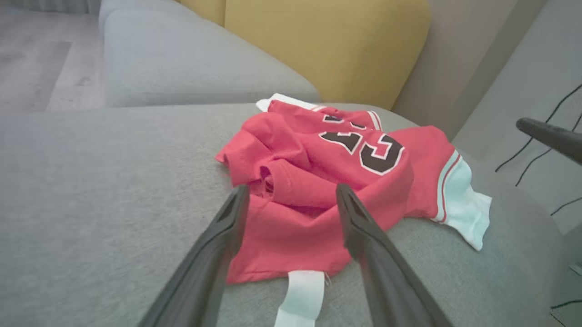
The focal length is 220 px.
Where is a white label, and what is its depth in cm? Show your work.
Position in the image: (302, 295)
Endpoints: (285, 296), (322, 304)
Apparent span = √((322 − 285)² + (304 − 296)²) = 38 px
Physical span ≈ 2.4 cm
Depth = focal length × physical span ÷ apparent span = 220 × 2.4 ÷ 38 = 13.9 cm
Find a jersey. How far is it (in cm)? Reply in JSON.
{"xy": [327, 182], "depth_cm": 18.7}
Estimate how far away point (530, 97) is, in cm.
73.2
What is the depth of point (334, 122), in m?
0.279
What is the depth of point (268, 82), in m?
0.599
